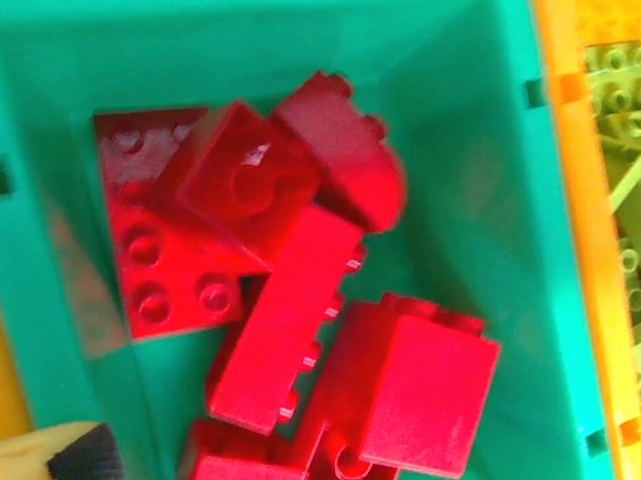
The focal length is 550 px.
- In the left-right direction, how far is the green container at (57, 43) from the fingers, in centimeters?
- It comes to 6.1 cm left.
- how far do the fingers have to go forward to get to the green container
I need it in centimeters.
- 3.9 cm or so.
